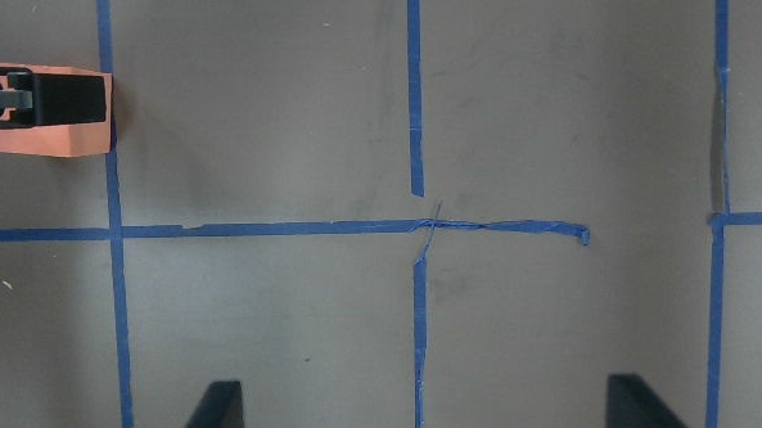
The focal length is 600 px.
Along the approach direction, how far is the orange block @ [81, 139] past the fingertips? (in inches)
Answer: 10.8 inches
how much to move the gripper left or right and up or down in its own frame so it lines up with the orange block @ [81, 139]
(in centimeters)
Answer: 22.8 centimeters to the left, 5.6 centimeters up
